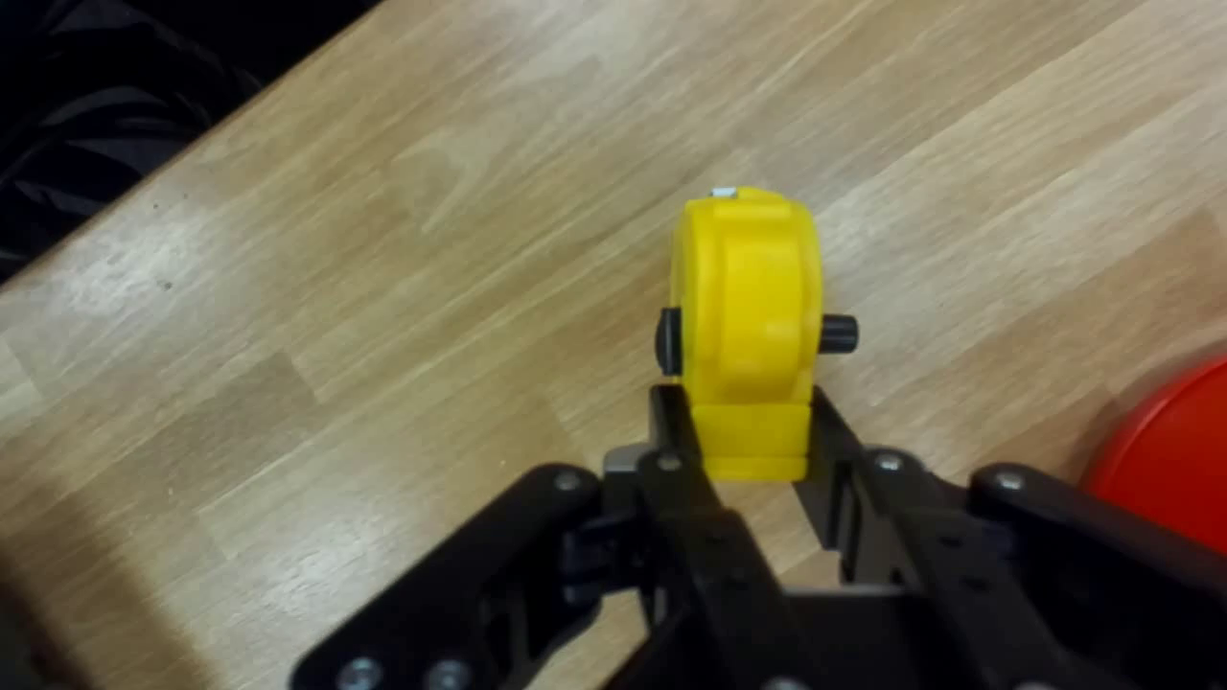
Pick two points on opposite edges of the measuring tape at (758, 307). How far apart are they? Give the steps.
Real span ≈ 6.3 cm
Edges: (731, 481), (782, 196)
Apparent span = √((782 - 731)² + (481 - 196)²) = 290 px
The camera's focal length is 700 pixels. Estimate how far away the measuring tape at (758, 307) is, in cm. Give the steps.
Distance from the camera = focal length × real span / apparent span = 700 × 6.3 / 290 = 15.2 cm
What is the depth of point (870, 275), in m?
0.199
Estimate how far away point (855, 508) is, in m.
0.129
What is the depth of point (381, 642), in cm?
8.5
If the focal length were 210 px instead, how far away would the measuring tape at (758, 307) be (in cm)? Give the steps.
Distance from the camera = focal length × real span / apparent span = 210 × 6.3 / 290 = 4.6 cm
